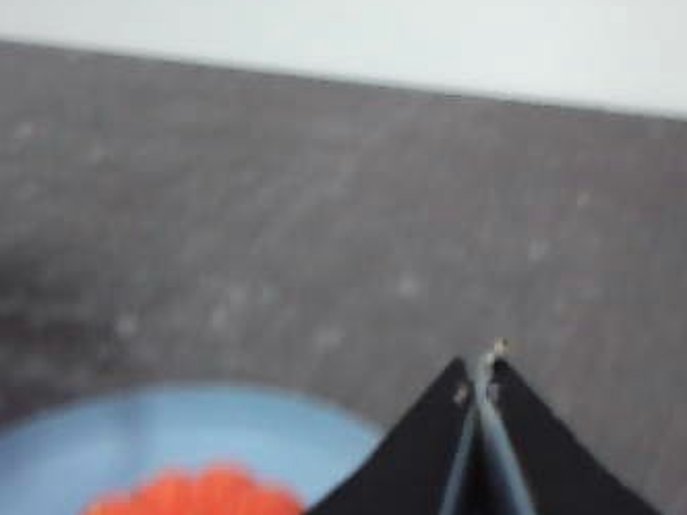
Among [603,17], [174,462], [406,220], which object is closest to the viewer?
[174,462]

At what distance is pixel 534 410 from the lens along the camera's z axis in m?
0.108

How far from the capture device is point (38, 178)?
0.654 meters

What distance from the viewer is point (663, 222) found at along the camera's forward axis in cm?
57.4

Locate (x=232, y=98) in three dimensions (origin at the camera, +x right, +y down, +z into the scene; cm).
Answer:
(-9.2, -13.4, 79.4)

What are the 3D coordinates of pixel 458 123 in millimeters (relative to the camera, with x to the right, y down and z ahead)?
(91, -107, 735)

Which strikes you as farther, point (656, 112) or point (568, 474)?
point (656, 112)

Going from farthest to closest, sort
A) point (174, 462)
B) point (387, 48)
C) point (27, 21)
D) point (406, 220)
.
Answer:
point (27, 21) > point (387, 48) > point (406, 220) > point (174, 462)

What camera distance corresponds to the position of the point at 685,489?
0.371m

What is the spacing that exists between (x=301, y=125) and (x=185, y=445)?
15.09 inches

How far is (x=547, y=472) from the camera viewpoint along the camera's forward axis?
3.69 inches

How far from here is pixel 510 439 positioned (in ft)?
0.333

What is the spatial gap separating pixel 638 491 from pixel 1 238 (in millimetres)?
391

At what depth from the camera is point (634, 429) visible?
15.87 inches

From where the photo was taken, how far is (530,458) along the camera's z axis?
9.7cm

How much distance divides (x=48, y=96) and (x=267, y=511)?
58.4 centimetres

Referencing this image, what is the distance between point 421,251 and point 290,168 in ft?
0.486

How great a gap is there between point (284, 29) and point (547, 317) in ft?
1.504

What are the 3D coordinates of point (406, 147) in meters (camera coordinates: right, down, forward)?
(0.046, -0.082, 0.692)

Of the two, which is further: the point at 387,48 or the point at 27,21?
the point at 27,21

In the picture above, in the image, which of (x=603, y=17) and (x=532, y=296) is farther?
(x=603, y=17)

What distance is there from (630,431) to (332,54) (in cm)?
52.5

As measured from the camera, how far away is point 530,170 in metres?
0.653
